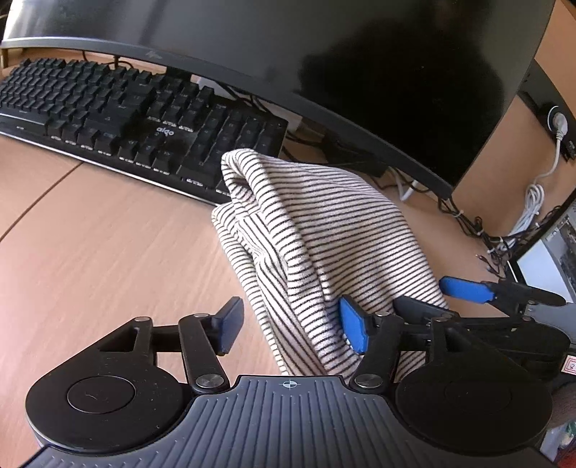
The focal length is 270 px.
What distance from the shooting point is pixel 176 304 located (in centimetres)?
16.4

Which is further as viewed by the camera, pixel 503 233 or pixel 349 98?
pixel 503 233

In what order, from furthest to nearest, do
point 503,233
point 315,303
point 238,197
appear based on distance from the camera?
point 503,233
point 238,197
point 315,303

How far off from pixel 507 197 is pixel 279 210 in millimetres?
540

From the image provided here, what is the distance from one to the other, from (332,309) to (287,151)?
9.84 inches

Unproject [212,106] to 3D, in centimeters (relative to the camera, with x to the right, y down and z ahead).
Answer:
(-7.7, -13.5, 25.5)

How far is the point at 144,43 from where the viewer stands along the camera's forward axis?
192mm

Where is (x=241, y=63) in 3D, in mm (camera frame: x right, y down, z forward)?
(-42, -156, 209)

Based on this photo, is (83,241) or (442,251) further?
(442,251)

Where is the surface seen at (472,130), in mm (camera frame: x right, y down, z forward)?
(185, -106, 212)

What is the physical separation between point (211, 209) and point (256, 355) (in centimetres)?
12.9

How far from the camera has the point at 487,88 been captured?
0.182 meters

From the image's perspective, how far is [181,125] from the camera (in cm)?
22.9

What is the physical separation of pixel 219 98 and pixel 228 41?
0.253 feet

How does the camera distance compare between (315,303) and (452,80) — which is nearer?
(315,303)

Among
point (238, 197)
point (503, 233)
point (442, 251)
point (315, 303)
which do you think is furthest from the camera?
point (503, 233)

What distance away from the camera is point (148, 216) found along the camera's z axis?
0.652 ft

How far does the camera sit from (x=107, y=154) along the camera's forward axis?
19.8cm

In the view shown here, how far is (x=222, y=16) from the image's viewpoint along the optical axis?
0.180 metres

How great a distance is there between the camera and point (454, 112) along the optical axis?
207 mm

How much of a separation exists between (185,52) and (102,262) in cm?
20.0

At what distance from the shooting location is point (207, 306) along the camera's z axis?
0.173 m

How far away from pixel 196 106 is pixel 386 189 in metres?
0.305
